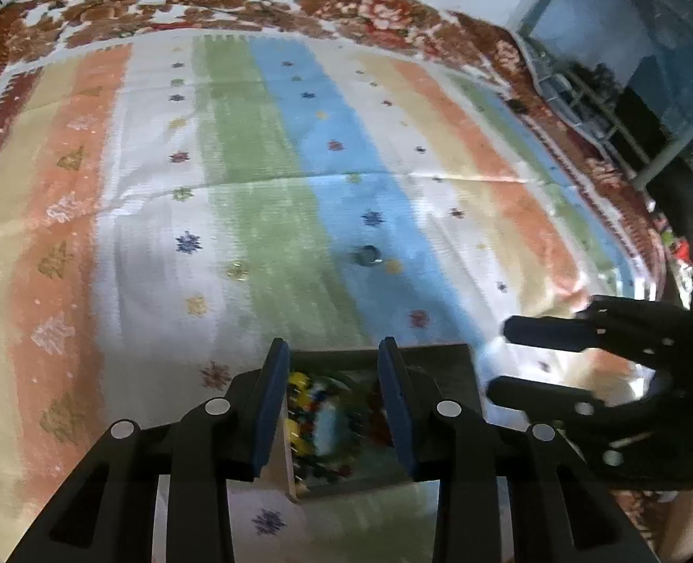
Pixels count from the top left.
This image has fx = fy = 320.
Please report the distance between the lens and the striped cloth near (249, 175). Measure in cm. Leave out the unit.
31.6

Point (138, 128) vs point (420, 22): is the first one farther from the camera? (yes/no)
no

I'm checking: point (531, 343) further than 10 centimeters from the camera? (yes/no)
yes

